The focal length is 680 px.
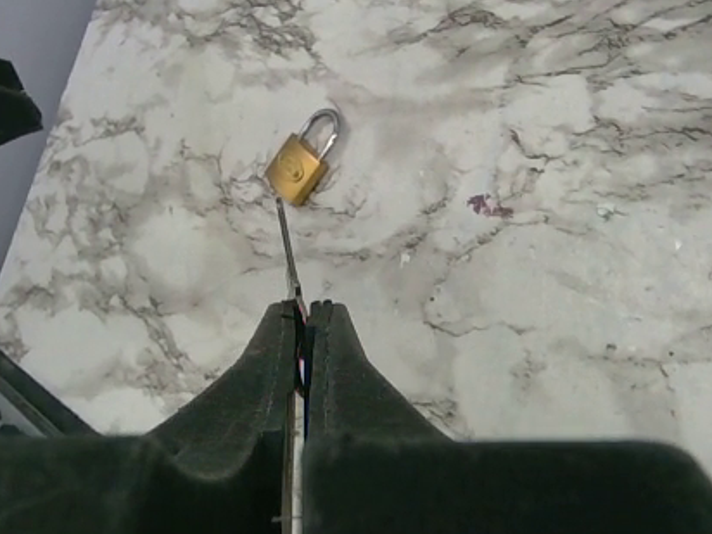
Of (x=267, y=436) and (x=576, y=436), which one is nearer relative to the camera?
(x=267, y=436)

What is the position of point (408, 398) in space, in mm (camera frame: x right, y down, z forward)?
(25, 61, 321)

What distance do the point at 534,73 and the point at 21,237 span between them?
532mm

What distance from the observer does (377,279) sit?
350 mm

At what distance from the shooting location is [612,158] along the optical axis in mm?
283

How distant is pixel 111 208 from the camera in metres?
0.55

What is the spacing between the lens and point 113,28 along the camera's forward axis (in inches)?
24.74

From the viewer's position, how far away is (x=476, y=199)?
12.67 inches

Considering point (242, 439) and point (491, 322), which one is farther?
point (491, 322)

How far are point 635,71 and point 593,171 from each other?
0.05 meters

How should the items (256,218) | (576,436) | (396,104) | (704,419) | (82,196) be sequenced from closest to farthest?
(704,419) → (576,436) → (396,104) → (256,218) → (82,196)

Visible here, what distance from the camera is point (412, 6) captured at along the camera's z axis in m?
0.38

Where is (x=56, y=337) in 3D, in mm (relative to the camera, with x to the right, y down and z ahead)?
(-248, 59, 557)

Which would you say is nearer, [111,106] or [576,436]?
[576,436]

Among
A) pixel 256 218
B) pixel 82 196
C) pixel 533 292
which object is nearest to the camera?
pixel 533 292

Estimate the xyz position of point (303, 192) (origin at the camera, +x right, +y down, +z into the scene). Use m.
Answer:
(-0.031, -0.043, 0.391)

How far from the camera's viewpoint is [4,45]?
67.1 cm

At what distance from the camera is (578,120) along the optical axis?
298mm

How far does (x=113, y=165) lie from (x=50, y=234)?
0.10m

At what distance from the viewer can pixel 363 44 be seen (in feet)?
1.31

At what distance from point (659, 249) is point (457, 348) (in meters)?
0.10
